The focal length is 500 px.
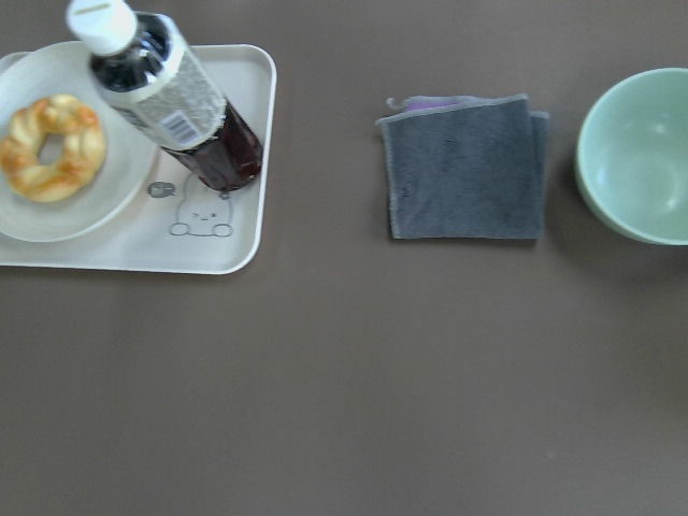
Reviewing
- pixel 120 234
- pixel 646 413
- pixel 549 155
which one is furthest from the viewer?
pixel 120 234

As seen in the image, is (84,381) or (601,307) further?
(84,381)

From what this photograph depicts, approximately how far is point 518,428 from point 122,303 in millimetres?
354

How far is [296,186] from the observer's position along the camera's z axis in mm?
443

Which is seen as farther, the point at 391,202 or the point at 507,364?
the point at 391,202

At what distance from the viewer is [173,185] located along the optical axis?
18.00 inches

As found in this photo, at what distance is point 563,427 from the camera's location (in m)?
0.390

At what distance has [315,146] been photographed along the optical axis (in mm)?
446

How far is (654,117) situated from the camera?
1.332 feet

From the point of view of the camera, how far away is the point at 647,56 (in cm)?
43.2

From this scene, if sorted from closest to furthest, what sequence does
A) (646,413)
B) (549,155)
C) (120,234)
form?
1. (646,413)
2. (549,155)
3. (120,234)

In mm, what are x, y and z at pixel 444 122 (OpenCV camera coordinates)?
(87, -118, 438)

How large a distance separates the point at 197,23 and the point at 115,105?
0.205 meters

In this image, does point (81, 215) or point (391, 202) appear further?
point (81, 215)

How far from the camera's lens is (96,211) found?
1.513 ft

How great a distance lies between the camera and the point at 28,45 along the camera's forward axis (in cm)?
50.0

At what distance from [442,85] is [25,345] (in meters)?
0.444

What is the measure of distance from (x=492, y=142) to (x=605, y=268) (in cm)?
14.0

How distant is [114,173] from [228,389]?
0.747 feet

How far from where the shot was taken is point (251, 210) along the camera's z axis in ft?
1.468

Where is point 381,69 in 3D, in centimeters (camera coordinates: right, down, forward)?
(3.3, -17.3, 45.8)

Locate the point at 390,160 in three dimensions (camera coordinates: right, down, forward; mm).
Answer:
(40, -84, 436)

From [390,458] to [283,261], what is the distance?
0.610 feet
